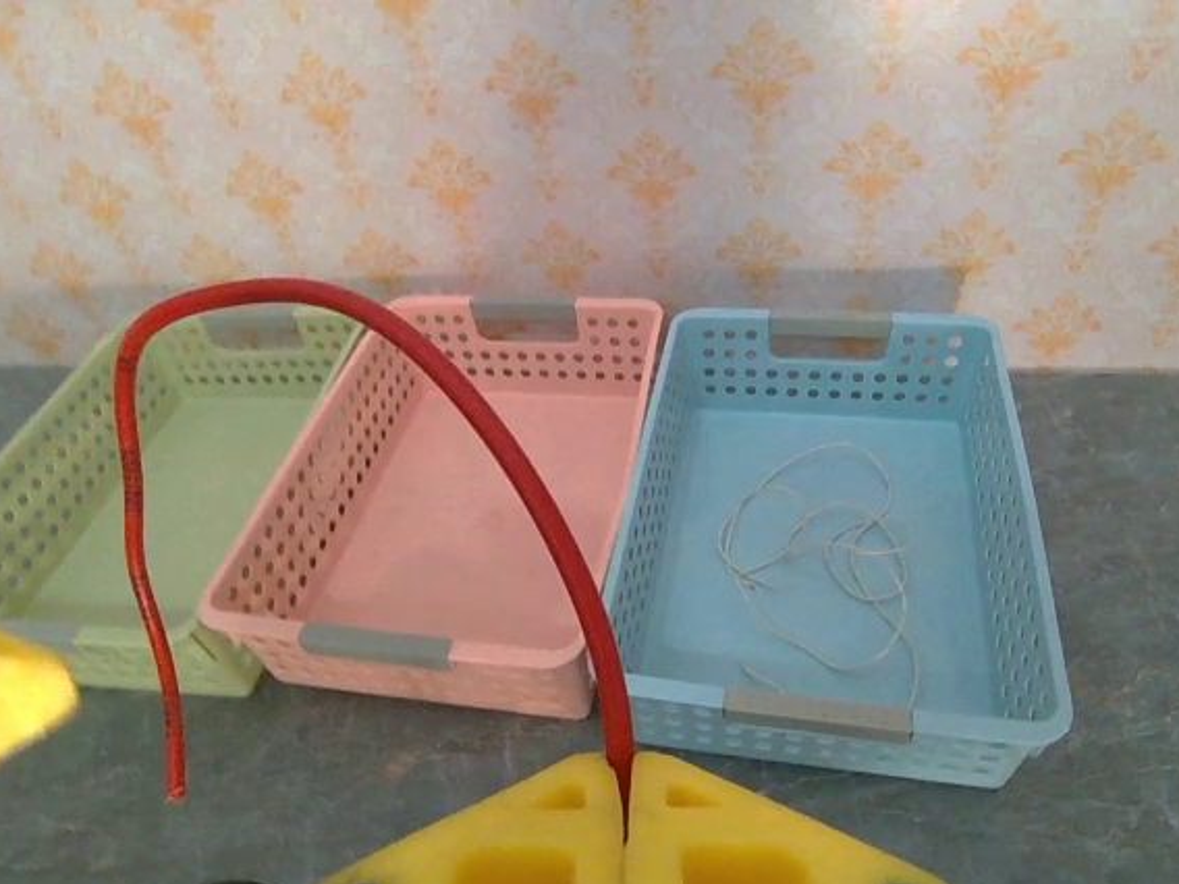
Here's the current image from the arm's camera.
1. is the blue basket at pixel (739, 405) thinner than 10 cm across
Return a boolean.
false
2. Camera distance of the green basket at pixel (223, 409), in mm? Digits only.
665
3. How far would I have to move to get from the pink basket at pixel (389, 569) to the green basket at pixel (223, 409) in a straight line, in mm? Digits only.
253
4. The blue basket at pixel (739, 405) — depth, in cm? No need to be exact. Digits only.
60
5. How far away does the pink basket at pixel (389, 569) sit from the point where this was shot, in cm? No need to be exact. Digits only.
53
